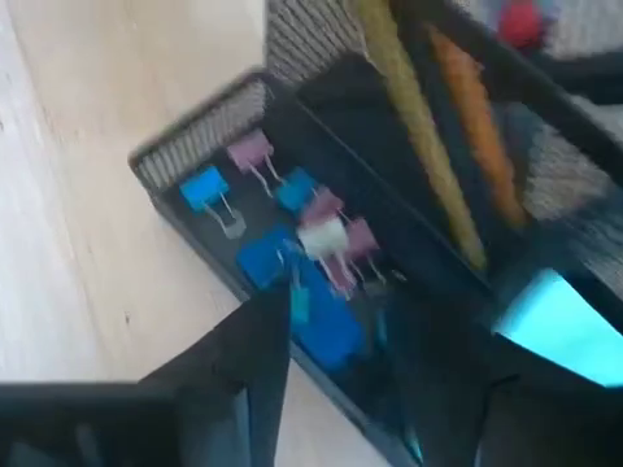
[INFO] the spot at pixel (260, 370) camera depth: 64 millimeters
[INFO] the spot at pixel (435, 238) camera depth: 126 millimeters
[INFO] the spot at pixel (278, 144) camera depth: 160 millimeters
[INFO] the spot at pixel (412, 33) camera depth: 88 millimeters
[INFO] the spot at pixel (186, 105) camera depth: 168 millimeters
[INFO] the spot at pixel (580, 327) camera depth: 147 millimeters
